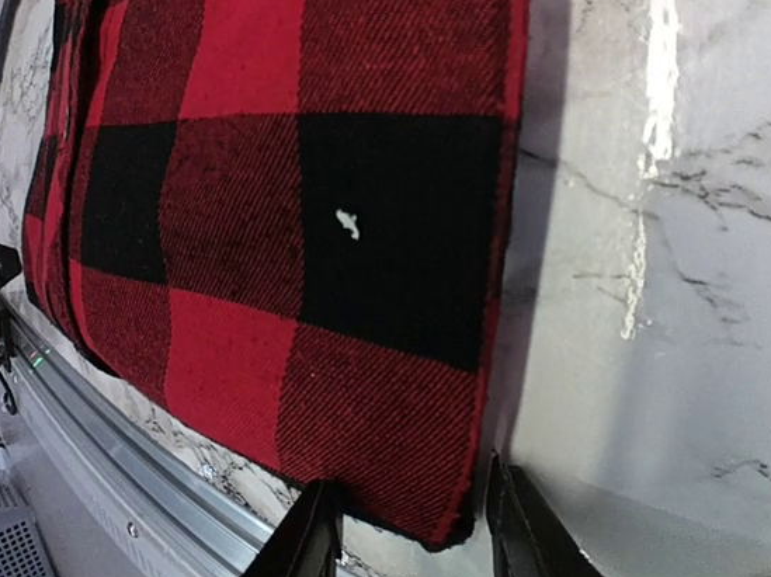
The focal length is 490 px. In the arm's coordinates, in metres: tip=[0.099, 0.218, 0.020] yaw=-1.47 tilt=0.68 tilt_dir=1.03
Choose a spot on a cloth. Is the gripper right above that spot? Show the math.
Cloth: at (267, 215)
Where the gripper would land: (412, 499)
Offset right in the image ≈ -0.022 m
Offset up in the image ≈ 0.060 m
Image right, in the arm's axes = (cos(yaw), sin(yaw)) = (cos(-1.47), sin(-1.47)) = (0.101, -0.995)
Image up, in the arm's axes = (-sin(yaw), cos(yaw)) = (0.995, 0.101)
Move = offset right × image right + offset up × image up = -0.022 × (0.101, -0.995) + 0.060 × (0.995, 0.101) = (0.057, 0.028) m
Goal = tip + move = (0.099, 0.218) + (0.057, 0.028) = (0.156, 0.246) m
Distance to move = √(0.057² + 0.028²) = 0.064 m
Lined up (within 0.02 m)? 0.064 ≥ 0.02, so no
